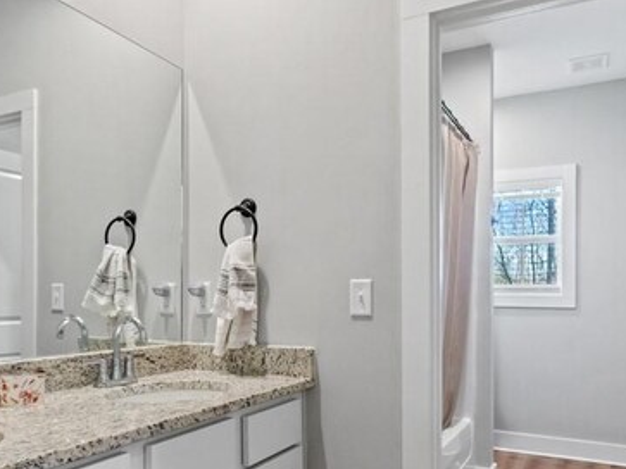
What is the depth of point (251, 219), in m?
1.962
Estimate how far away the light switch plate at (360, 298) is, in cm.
176.3
